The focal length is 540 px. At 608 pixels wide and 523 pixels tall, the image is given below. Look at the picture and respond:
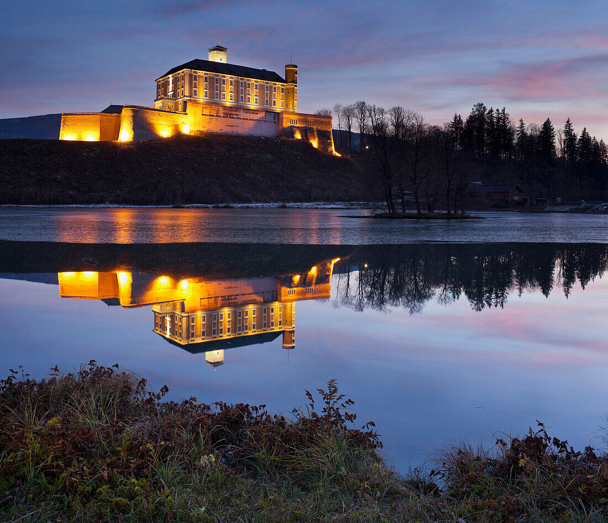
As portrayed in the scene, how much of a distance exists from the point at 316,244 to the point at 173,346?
47.3ft

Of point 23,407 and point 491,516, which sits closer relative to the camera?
point 491,516

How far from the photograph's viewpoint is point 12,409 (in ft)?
14.2

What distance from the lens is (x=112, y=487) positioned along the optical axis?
11.1 ft

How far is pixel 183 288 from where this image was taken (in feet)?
34.8

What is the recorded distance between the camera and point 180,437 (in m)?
3.95

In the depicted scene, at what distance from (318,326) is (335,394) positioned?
3036mm

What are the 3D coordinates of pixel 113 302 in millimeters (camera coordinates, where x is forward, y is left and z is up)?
(9484, 3342, -726)

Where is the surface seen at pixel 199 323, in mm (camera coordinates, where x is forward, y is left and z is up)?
(7391, 1428, -852)

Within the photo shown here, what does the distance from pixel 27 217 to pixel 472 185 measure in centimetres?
6074

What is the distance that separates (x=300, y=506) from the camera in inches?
126

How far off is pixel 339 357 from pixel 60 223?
3003 centimetres

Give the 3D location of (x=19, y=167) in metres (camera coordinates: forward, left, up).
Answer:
(77.19, 40.58, 13.38)

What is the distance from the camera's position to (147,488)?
10.7 feet

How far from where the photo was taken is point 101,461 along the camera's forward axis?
138 inches

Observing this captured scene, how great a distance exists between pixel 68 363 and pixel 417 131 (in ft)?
145

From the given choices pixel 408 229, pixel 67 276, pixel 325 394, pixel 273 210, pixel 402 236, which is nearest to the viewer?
pixel 325 394

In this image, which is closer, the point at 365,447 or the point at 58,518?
the point at 58,518

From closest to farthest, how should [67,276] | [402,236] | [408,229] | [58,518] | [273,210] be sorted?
[58,518] < [67,276] < [402,236] < [408,229] < [273,210]

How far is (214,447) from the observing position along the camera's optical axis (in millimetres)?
4102

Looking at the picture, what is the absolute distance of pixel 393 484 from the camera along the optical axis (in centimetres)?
347

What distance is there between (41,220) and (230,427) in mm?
35710

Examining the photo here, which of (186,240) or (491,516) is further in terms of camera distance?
(186,240)
